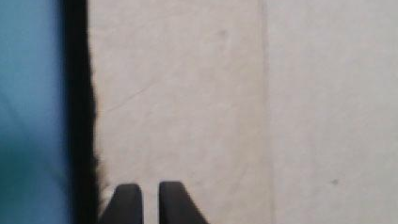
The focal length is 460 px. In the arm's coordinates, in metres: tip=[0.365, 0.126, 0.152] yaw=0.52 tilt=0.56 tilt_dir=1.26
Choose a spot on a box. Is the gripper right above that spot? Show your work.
Box: pixel (272, 80)
Going straight down, the gripper lands at: (67, 172)
Gap right in the image ≈ 0.118 m
Gap up in the image ≈ 0.039 m
Image right, in the arm's axes = (cos(yaw), sin(yaw)) = (cos(0.52), sin(0.52)) = (0.868, 0.497)
Image up, in the arm's axes = (-sin(yaw), cos(yaw)) = (-0.497, 0.868)
Move = gap right × image right + gap up × image up = 0.118 × (0.868, 0.497) + 0.039 × (-0.497, 0.868) = (0.083, 0.092) m
Target = tip + move = (0.365, 0.126) + (0.083, 0.092) = (0.448, 0.218) m
Length of the move = √(0.083² + 0.092²) = 0.124 m
Lined up (within 0.02 m)? 0.124 ≥ 0.02, so no
